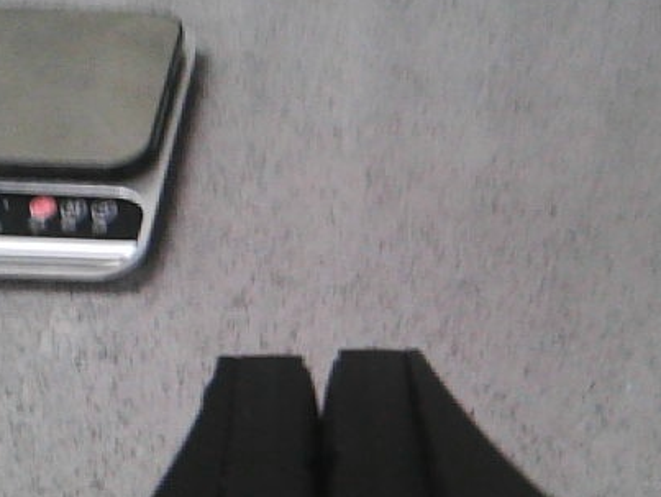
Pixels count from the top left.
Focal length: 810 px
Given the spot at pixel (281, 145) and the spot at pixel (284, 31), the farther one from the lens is the spot at pixel (284, 31).
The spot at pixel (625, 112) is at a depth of 47.7cm.
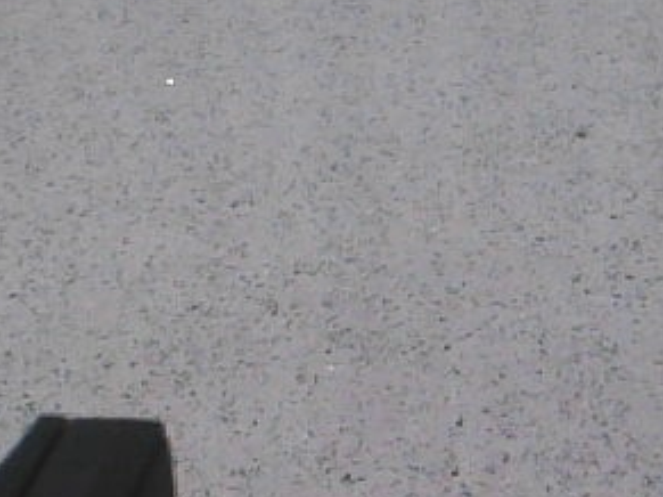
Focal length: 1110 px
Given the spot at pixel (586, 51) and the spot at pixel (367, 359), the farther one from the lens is the spot at pixel (586, 51).
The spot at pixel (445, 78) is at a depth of 50.7cm.
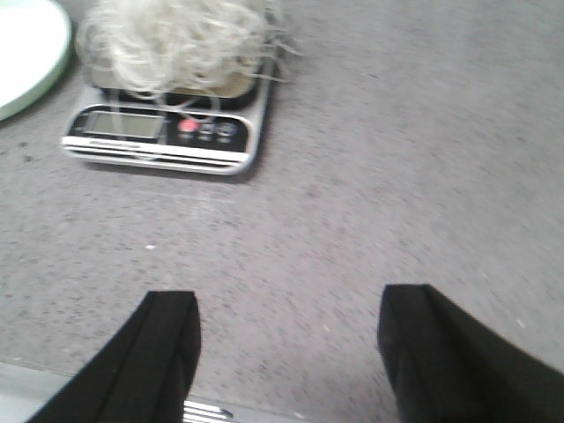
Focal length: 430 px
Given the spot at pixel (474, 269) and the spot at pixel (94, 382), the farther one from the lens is the spot at pixel (474, 269).
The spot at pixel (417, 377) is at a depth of 8.1cm.
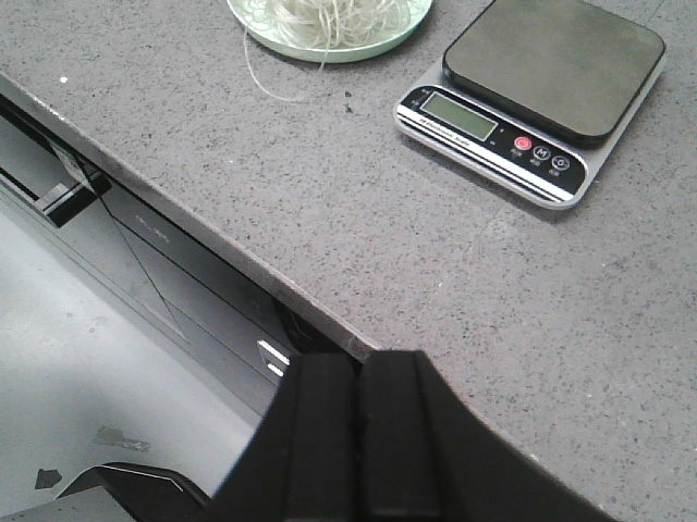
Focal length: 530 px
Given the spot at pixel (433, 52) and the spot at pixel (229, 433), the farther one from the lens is the spot at pixel (229, 433).
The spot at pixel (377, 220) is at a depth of 37.2cm.
